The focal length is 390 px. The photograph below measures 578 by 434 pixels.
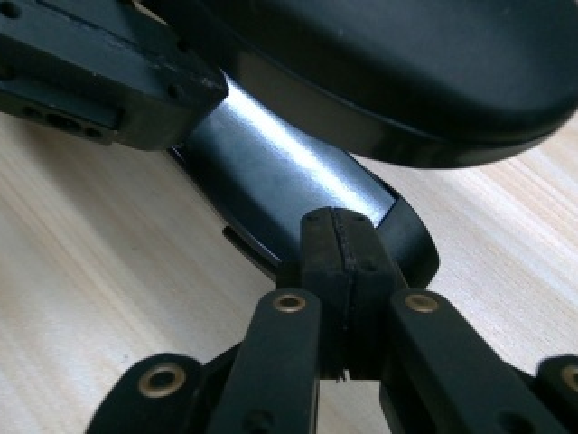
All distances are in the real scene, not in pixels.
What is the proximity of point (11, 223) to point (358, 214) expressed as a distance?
4.86 inches

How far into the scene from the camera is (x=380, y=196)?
12.8 cm

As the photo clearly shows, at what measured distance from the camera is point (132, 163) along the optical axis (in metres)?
0.150

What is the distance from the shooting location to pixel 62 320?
0.423 feet

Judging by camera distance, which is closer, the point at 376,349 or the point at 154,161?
the point at 376,349

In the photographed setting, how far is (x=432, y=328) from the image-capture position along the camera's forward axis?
6.1cm

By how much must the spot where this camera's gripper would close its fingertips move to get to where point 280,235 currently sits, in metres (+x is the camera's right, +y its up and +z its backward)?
(-0.014, 0.001, -0.009)

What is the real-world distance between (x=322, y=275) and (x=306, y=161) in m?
0.066

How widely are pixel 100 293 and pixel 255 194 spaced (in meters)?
0.062

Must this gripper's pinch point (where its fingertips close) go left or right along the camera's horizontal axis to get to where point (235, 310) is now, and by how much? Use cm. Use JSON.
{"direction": "left", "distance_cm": 2.9}

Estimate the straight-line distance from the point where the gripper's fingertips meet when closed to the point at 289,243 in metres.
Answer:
0.012

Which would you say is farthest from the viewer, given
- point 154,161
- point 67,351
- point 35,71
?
point 154,161

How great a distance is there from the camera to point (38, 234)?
0.457ft

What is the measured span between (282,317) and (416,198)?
9.9cm

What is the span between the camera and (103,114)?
7.5 cm

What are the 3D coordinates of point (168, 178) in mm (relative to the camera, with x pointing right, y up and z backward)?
(-45, 15, -148)

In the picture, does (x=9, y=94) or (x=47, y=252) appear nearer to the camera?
(x=9, y=94)

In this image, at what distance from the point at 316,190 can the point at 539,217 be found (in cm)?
8.7

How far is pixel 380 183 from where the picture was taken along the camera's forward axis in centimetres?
13.1

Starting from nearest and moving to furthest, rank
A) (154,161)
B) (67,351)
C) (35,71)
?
1. (35,71)
2. (67,351)
3. (154,161)

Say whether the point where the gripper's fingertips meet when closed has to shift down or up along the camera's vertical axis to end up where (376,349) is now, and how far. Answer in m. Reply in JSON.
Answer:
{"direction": "down", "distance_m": 0.019}

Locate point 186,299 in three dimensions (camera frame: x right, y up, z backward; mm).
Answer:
(-34, -27, -132)

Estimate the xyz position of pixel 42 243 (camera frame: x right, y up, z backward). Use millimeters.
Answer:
(-86, -9, -138)

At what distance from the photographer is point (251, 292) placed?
0.436 ft

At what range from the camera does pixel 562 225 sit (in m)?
0.144

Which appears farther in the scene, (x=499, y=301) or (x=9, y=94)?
(x=499, y=301)
